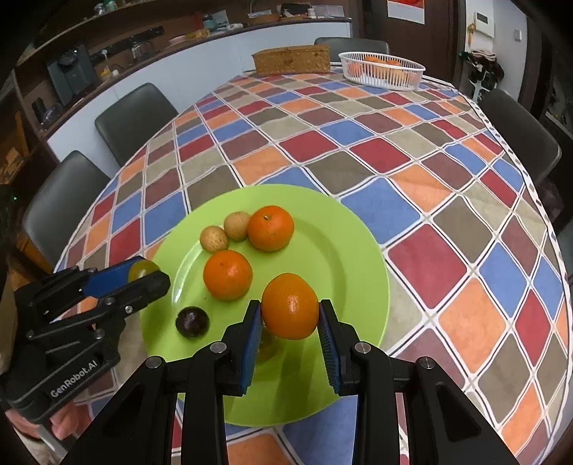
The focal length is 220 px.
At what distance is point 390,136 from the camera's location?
0.977 feet

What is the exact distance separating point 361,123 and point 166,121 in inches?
37.08

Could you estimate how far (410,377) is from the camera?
61 mm

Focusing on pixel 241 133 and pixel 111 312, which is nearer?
pixel 111 312

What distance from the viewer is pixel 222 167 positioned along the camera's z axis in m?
0.301

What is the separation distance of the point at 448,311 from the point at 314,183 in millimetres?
200

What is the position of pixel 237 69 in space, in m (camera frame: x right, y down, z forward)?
(-0.425, -1.455, 1.341)

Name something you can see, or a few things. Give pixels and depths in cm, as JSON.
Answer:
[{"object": "green-yellow fruit", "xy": [141, 269], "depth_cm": 13.1}, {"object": "orange", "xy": [290, 306], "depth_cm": 10.6}, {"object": "green plate", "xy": [344, 250], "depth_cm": 18.3}, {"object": "dark fruit", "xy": [192, 321], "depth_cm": 15.4}, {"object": "white basket", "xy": [380, 70], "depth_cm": 41.5}, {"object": "wicker box", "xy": [291, 59], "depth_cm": 53.5}]

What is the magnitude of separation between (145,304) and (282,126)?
35.1 cm

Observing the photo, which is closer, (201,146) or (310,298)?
(310,298)

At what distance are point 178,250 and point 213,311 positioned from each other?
77 millimetres

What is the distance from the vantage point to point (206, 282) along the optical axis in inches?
6.62

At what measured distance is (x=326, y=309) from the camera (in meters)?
0.106

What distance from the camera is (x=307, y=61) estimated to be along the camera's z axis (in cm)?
53.2

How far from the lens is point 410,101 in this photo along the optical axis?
38.6 centimetres

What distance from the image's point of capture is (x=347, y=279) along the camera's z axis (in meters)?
0.171

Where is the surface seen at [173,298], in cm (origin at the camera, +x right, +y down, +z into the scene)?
(-11.0, 4.9, 18.5)

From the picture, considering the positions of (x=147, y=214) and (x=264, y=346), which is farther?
(x=147, y=214)
